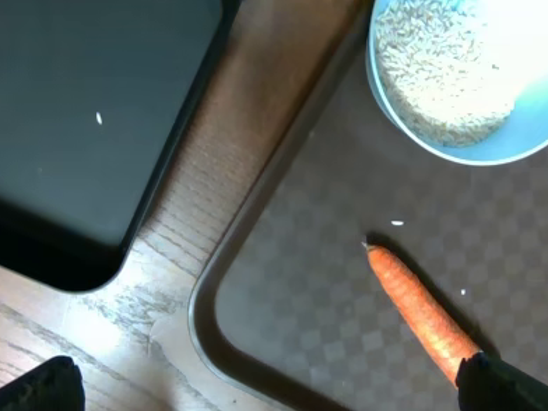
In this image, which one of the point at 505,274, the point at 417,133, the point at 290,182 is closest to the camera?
the point at 417,133

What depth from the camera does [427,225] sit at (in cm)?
27.9

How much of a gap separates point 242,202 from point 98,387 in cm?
14.7

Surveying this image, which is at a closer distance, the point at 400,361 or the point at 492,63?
the point at 492,63

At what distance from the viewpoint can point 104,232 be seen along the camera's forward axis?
0.26m

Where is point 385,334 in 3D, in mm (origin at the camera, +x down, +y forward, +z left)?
(82, 286, -70)

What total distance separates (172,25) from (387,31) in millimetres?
118

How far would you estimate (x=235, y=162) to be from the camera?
266 millimetres

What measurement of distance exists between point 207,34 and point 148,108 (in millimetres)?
52

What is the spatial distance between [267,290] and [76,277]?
0.11 m

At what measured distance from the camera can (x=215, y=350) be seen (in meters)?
0.28

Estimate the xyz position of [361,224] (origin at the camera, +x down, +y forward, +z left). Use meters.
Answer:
(0.012, 0.275, -0.053)

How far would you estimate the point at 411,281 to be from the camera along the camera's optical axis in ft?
0.87

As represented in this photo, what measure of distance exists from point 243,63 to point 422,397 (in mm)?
239

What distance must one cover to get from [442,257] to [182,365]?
0.17 meters

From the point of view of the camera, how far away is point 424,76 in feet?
0.82

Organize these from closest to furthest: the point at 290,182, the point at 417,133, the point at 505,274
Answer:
the point at 417,133 → the point at 290,182 → the point at 505,274

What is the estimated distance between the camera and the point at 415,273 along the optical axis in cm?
28.2

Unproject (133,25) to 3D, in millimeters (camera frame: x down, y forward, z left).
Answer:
(-98, 250, 77)

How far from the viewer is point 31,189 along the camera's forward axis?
256 millimetres

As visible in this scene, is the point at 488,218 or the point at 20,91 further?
the point at 488,218

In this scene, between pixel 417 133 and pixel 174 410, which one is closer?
pixel 417 133

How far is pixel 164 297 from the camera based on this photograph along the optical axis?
0.895 feet
